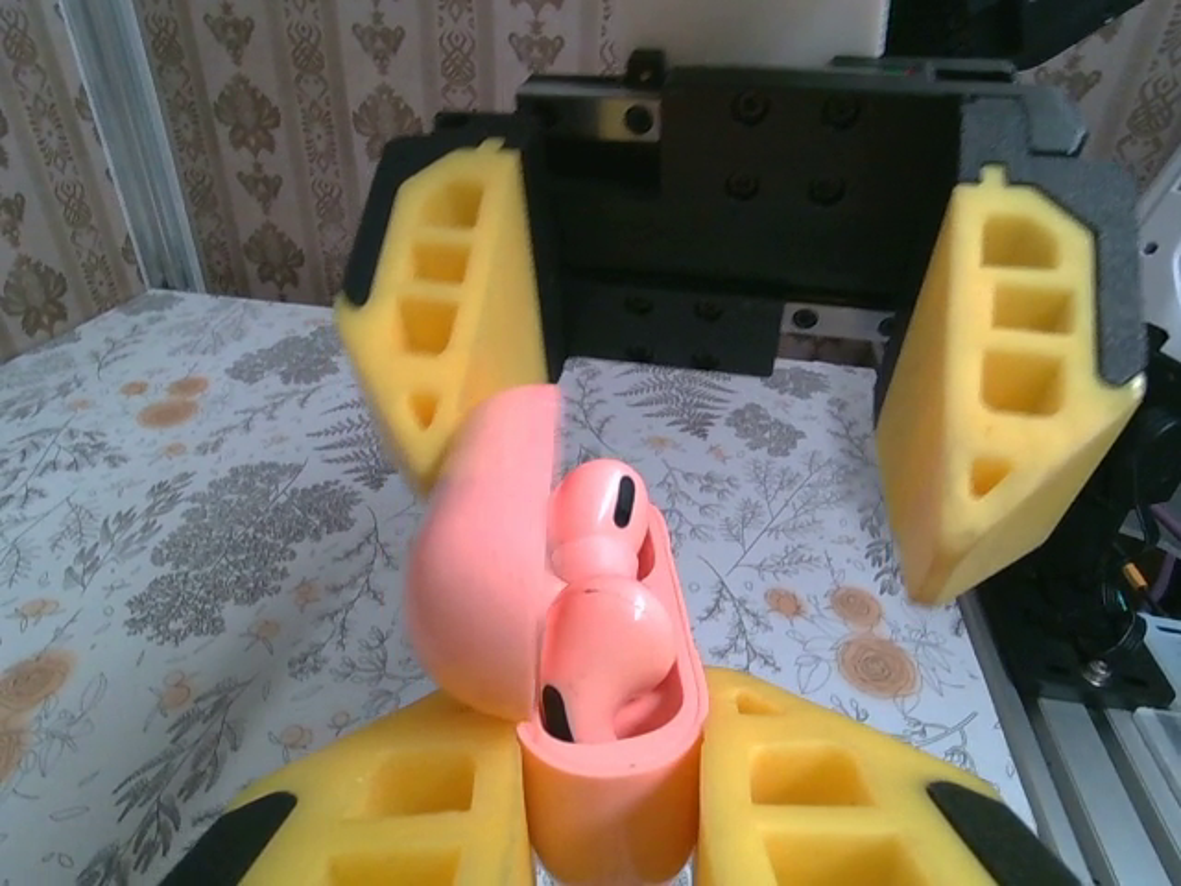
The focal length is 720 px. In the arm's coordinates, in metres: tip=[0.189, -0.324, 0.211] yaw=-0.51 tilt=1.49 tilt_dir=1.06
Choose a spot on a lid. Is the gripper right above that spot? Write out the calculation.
Lid: at (484, 554)
Spot straight below the gripper: (610, 707)
Gap right in the picture ≈ -0.012 m
Gap up in the picture ≈ -0.010 m, ignoring height (the point only appears above the landing spot because of the viewpoint)
Picture right, in the arm's axes = (cos(yaw), sin(yaw)) = (cos(-0.51), sin(-0.51)) = (0.873, -0.488)
Picture up, in the arm's axes = (-sin(yaw), cos(yaw)) = (0.488, 0.873)
Move = gap right × picture right + gap up × picture up = -0.012 × (0.873, -0.488) + (-0.010) × (0.488, 0.873) = (-0.015, -0.003) m
New position = tip + move = (0.189, -0.324) + (-0.015, -0.003) = (0.174, -0.327) m
Length of the move = √((-0.015)² + (-0.003)²) = 0.015 m
Lined up (within 0.02 m)? 0.015 < 0.02, so yes
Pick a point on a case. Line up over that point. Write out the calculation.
Case: at (609, 785)
Spot straight below the gripper: (610, 707)
Gap right in the picture ≈ -0.001 m
Gap up in the picture ≈ -0.021 m
Picture right, in the arm's axes = (cos(yaw), sin(yaw)) = (cos(-0.51), sin(-0.51)) = (0.873, -0.488)
Picture up, in the arm's axes = (-sin(yaw), cos(yaw)) = (0.488, 0.873)
Move = gap right × picture right + gap up × picture up = -0.001 × (0.873, -0.488) + (-0.021) × (0.488, 0.873) = (-0.011, -0.018) m
New position = tip + move = (0.189, -0.324) + (-0.011, -0.018) = (0.178, -0.342) m
Length of the move = √((-0.011)² + (-0.018)²) = 0.021 m
Lined up before moving (within 0.02 m)? 0.021 ≥ 0.02, so no
